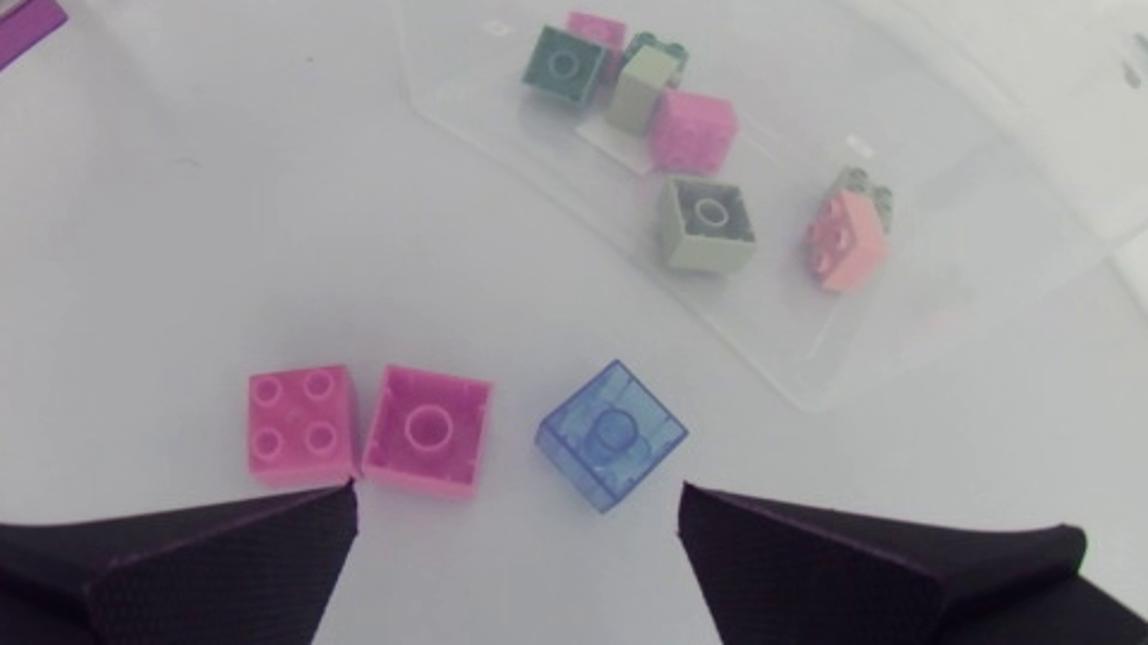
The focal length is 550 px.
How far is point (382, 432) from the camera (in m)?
0.147
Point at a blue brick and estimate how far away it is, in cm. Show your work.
Position in the image: (607, 435)
Edges: (574, 399), (647, 475)
Size in pixels = √((647 − 574)² + (475 − 399)²) = 105 px
True size ≈ 3.0 cm
Depth = focal length × true size ÷ size in pixels = 550 × 3.0 ÷ 105 = 15.7 cm
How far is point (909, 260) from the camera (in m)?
0.233
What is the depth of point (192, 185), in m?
0.205
